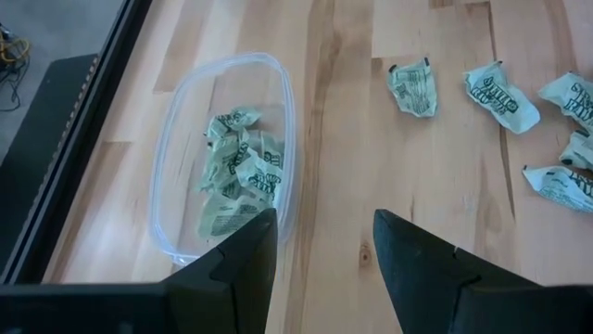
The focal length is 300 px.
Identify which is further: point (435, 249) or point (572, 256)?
point (572, 256)

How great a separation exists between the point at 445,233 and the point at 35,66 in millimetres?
2739

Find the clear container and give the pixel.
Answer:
(176, 167)

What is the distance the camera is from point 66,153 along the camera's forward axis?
0.284 metres

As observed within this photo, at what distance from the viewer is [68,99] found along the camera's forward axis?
5.786 feet

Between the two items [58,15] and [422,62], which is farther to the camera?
[58,15]

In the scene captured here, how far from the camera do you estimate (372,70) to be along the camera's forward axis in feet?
0.772

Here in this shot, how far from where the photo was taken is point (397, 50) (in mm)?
235

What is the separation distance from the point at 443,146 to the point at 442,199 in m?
0.037

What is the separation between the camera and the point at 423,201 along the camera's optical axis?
18.9 cm

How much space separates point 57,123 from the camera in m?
1.712

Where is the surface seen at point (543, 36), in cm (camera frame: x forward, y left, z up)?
(20.4, -16.8, 9.1)

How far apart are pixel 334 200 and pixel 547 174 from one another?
12.3cm

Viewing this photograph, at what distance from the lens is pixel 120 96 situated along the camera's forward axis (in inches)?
12.54

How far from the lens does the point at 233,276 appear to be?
6.0 centimetres

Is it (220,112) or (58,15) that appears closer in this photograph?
(220,112)

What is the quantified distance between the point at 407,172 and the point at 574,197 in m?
0.086

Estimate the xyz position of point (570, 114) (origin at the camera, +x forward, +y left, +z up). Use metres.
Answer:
(0.175, -0.160, 0.033)
